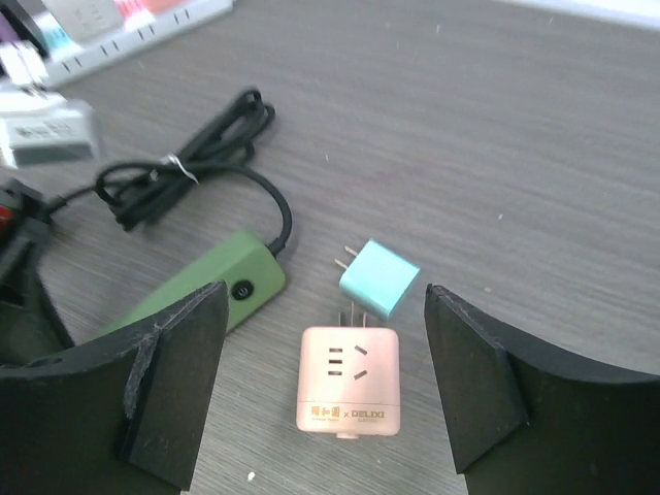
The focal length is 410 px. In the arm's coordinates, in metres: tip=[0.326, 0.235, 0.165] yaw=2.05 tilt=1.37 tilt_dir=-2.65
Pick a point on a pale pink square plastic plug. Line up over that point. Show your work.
Pale pink square plastic plug: pixel (349, 380)
Where the gripper would land: (341, 354)
Offset right in the picture ≈ 0.004 m
Offset up in the picture ≈ -0.014 m
Picture right, in the arm's axes = (cos(yaw), sin(yaw)) = (cos(2.05), sin(2.05)) = (-0.461, 0.887)
Picture up, in the arm's axes = (-sin(yaw), cos(yaw)) = (-0.887, -0.461)
Move = offset right × picture right + offset up × picture up = 0.004 × (-0.461, 0.887) + (-0.014) × (-0.887, -0.461) = (0.011, 0.010) m
Goal = tip + move = (0.326, 0.235) + (0.011, 0.010) = (0.337, 0.245) m
Distance to move = √(0.011² + 0.010²) = 0.015 m
Lined up before the move (within 0.02 m)? 0.015 < 0.02, so yes
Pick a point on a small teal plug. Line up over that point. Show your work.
Small teal plug: pixel (380, 278)
Where the gripper would land: (341, 354)
Offset right in the picture ≈ 0.024 m
Offset up in the picture ≈ 0.057 m
Picture right, in the arm's axes = (cos(yaw), sin(yaw)) = (cos(2.05), sin(2.05)) = (-0.461, 0.887)
Picture up, in the arm's axes = (-sin(yaw), cos(yaw)) = (-0.887, -0.461)
Move = offset right × picture right + offset up × picture up = 0.024 × (-0.461, 0.887) + 0.057 × (-0.887, -0.461) = (-0.062, -0.005) m
Goal = tip + move = (0.326, 0.235) + (-0.062, -0.005) = (0.264, 0.230) m
Distance to move = √((-0.062)² + (-0.005)²) = 0.062 m
Lined up before the move (within 0.02 m)? 0.062 ≥ 0.02, so no
